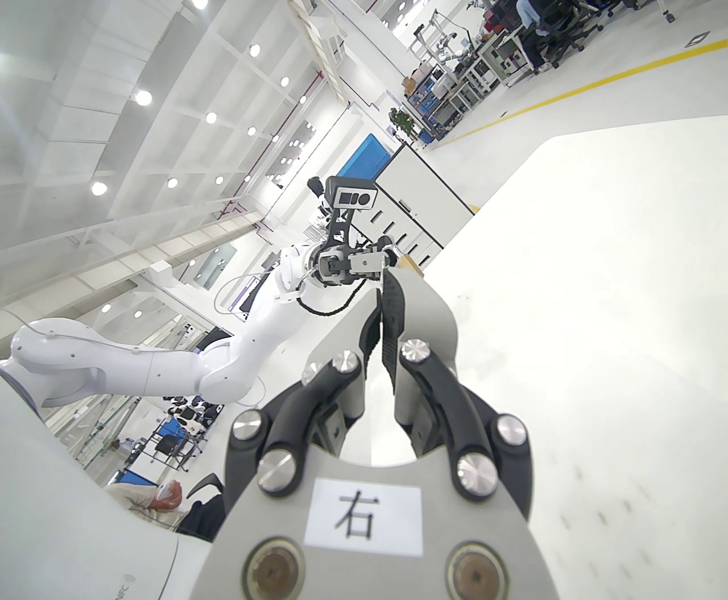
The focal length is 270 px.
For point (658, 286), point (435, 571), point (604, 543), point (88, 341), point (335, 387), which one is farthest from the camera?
point (88, 341)

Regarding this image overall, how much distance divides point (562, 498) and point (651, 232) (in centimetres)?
25.7

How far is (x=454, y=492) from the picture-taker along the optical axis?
60mm

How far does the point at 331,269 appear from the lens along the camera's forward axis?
1.374 feet

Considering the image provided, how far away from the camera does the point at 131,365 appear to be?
1.490 feet

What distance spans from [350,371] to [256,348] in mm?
474

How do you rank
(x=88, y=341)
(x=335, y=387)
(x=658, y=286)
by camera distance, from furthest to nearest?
(x=88, y=341) > (x=658, y=286) > (x=335, y=387)

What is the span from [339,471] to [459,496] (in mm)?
29

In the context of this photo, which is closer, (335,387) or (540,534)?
(335,387)

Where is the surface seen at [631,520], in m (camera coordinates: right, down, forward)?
(0.164, 0.147, 0.142)

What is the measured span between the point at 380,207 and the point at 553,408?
2.043 m

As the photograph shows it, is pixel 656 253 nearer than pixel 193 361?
Yes

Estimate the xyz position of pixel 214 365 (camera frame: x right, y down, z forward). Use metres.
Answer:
(-0.288, 0.163, 0.515)

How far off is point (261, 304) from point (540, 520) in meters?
0.465

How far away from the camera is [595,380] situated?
0.707 ft

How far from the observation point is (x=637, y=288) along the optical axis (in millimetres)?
232

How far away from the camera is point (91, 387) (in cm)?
42.5

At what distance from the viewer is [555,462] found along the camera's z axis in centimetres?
20.1

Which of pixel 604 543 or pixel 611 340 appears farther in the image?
pixel 611 340

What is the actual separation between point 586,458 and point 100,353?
0.659 metres

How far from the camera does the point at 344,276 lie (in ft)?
1.377

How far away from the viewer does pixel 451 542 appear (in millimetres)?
53

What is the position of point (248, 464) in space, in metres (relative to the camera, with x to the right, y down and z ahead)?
(-0.030, 0.049, 0.069)
